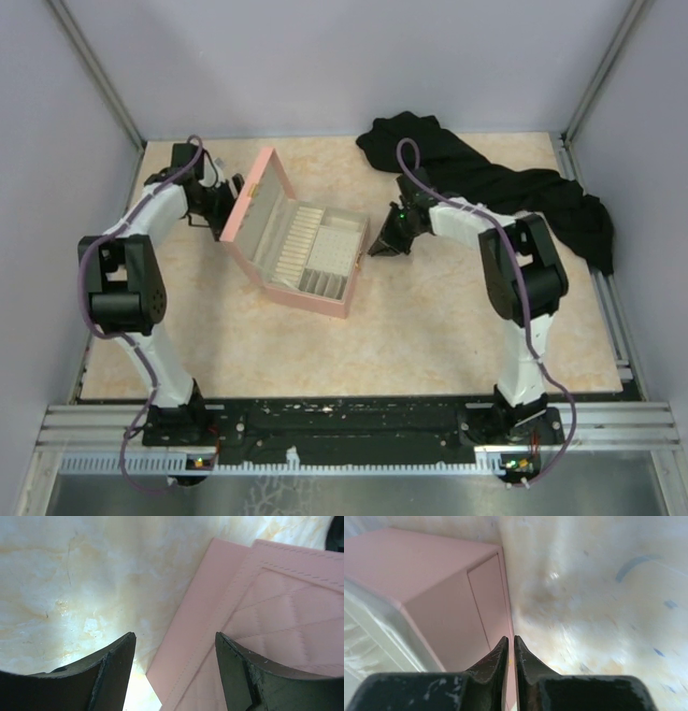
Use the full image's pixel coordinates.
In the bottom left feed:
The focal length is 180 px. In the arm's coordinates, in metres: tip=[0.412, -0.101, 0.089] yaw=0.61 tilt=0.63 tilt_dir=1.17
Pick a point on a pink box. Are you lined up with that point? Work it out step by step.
Pink box: pixel (284, 610)
Spot straight below the gripper: (139, 600)
Gap right in the image ≈ 0.057 m
Gap up in the image ≈ 0.033 m, ignoring height (the point only appears below the landing spot because of the viewpoint)
Image right, in the arm's axes = (cos(yaw), sin(yaw)) = (cos(0.61), sin(0.61)) = (0.820, 0.573)
Image up, in the arm's axes = (-sin(yaw), cos(yaw)) = (-0.573, 0.820)
Move = gap right * image right + gap up * image up = 0.057 * (0.820, 0.573) + 0.033 * (-0.573, 0.820) = (0.028, 0.060) m
New position = tip + move = (0.412, -0.101) + (0.028, 0.060) = (0.440, -0.041) m
Length of the move = sqrt(0.028^2 + 0.060^2) = 0.066 m
Lined up (within 0.02 m)? 0.066 >= 0.02, so no
